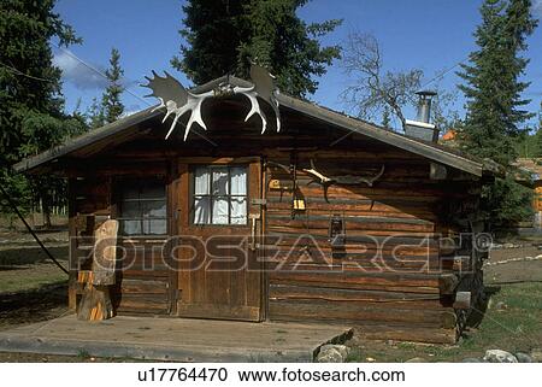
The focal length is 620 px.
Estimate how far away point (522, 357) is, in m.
7.605
